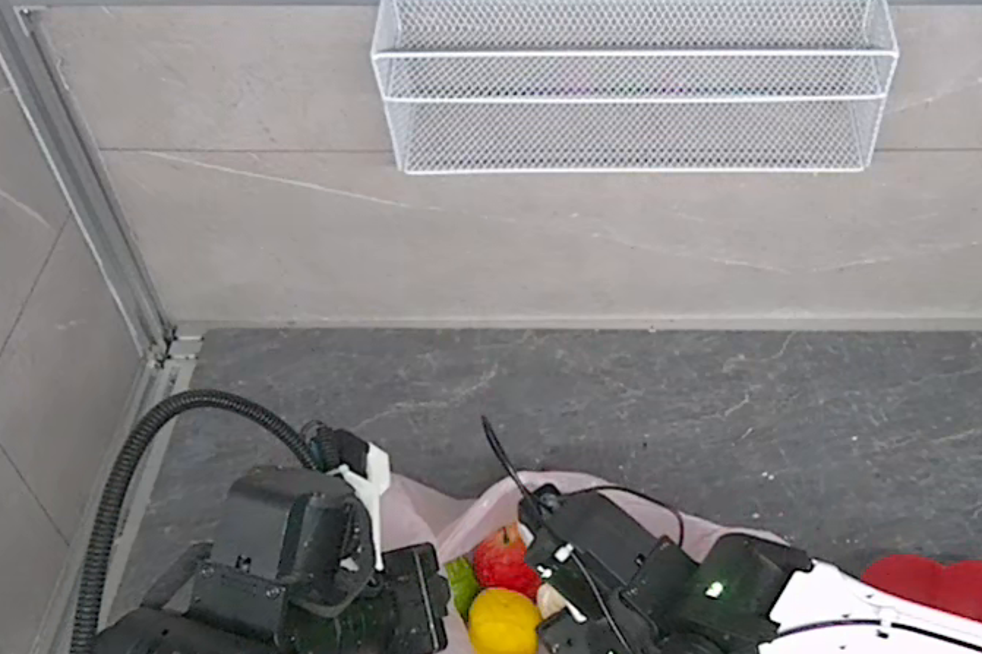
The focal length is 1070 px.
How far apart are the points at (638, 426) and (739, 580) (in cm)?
56.3
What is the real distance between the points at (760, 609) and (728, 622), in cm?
1.9
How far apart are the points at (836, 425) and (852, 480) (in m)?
0.07
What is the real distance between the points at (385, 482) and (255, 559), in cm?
16.3
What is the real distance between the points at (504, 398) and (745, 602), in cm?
63.8
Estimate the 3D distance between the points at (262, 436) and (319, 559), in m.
0.62
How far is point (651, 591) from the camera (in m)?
0.62
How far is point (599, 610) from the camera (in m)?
0.64
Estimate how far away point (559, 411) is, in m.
1.15
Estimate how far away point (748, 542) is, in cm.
60.3
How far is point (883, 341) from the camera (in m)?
1.23
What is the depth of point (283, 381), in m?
1.19
